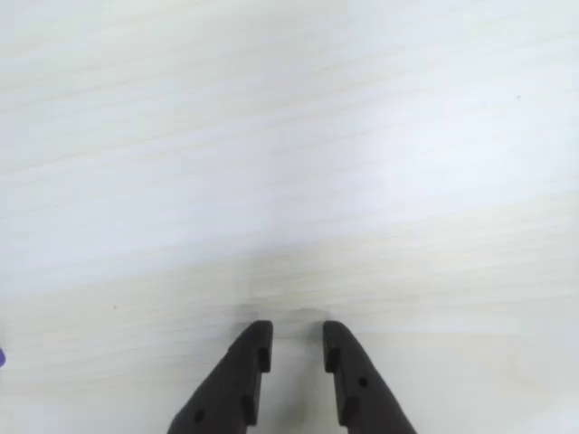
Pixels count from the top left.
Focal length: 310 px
The z-distance from the camera to the spot at pixel [296, 41] is 13.0 cm.
Seen from the camera, the spot at pixel [291, 76] lies at a depth of 13.0 cm.
From the lens, the spot at pixel [176, 193] is about 13.6 cm away.
The picture puts the spot at pixel [109, 61] at a depth of 13.9 cm.
Relative to the camera, the spot at pixel [338, 287] sits at a depth of 12.8 cm.
The camera sees the spot at pixel [335, 311] at a depth of 12.8 cm.
From the lens, the spot at pixel [403, 197] is about 12.7 cm away.
